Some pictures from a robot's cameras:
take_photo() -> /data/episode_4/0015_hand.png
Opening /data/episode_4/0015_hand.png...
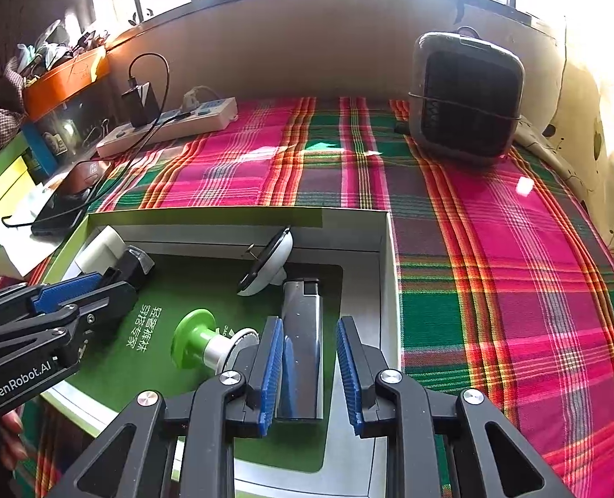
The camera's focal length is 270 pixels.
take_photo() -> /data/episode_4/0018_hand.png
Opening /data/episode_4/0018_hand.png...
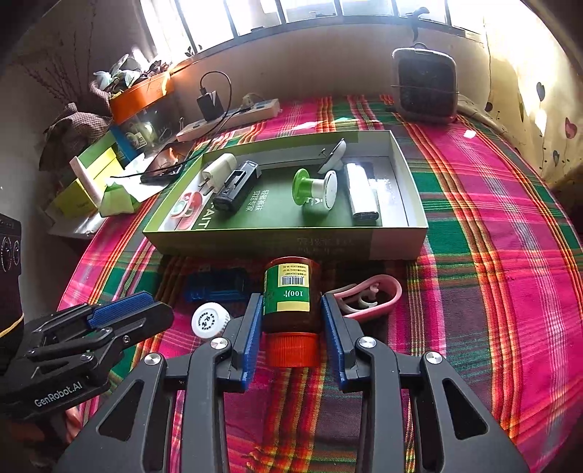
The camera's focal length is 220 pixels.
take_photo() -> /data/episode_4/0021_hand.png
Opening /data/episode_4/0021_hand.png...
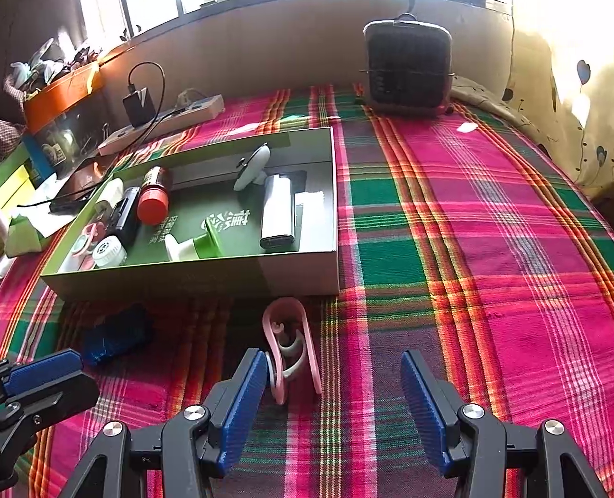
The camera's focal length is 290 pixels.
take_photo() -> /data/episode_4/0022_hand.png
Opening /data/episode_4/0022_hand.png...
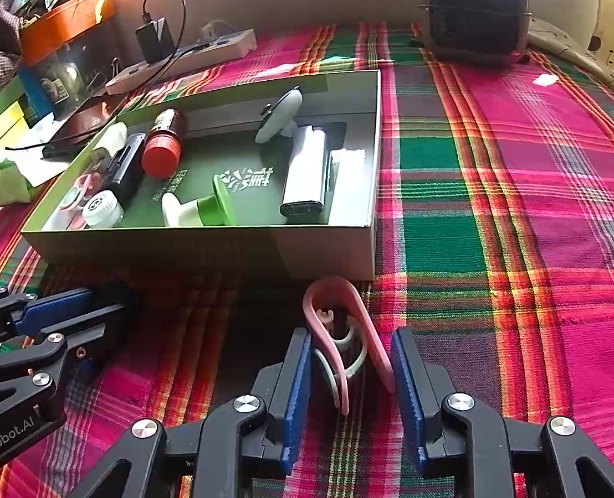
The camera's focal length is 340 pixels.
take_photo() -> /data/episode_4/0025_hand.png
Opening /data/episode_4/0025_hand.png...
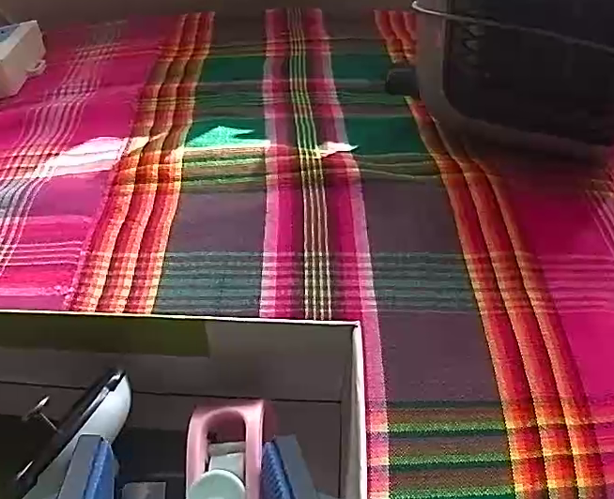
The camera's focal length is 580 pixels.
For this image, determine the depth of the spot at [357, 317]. 190mm
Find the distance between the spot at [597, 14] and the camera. 211mm
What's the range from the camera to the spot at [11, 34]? 335mm
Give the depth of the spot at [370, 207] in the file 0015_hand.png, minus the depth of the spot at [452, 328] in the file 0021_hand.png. 72mm
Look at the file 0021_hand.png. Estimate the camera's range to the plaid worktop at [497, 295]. 143mm
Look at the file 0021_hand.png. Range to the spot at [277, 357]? 131mm
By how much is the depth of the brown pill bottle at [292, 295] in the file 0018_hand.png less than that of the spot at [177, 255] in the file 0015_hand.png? 84mm
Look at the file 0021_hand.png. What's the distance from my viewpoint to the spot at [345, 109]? 381mm
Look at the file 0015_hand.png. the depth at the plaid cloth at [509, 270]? 156mm
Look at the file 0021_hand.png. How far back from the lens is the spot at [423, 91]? 309mm
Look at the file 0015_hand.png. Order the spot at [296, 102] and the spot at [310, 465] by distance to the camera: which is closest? the spot at [310, 465]
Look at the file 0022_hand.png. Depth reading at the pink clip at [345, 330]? 131mm
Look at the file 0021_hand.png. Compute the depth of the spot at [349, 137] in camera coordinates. 304mm
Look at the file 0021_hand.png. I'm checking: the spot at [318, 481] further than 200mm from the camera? no
